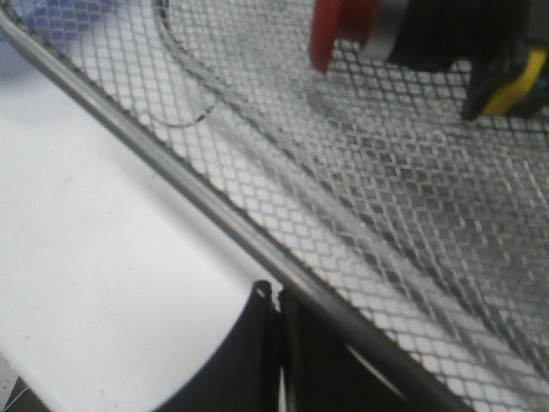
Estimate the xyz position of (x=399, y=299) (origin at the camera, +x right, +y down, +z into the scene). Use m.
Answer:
(0.054, 0.044, 0.180)

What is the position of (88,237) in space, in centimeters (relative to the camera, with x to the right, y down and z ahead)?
(-8.1, 1.8, 18.8)

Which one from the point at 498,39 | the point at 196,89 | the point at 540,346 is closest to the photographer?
the point at 498,39

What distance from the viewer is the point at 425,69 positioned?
0.117 meters

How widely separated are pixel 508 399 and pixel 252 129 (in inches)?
6.16

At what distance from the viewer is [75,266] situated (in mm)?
185

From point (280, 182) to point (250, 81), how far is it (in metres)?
0.055

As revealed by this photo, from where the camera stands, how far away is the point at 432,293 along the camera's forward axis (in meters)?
0.180

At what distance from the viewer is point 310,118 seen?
0.204 metres

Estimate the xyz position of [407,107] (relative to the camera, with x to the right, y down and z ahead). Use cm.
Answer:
(6.5, -4.2, 20.2)

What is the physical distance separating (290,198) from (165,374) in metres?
0.090

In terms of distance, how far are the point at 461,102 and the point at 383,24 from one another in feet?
0.368

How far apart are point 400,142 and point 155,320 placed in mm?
135

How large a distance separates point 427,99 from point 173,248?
137 mm

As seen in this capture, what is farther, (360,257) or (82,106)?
(360,257)

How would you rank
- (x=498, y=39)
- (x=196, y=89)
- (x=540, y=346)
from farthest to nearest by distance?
(x=196, y=89)
(x=540, y=346)
(x=498, y=39)

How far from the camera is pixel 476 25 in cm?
10.6

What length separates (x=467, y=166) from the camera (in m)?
0.193

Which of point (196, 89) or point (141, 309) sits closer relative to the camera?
point (141, 309)

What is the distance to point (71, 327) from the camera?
0.583ft

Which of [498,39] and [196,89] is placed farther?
[196,89]

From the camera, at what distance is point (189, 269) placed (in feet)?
0.605

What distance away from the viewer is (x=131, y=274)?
0.603ft
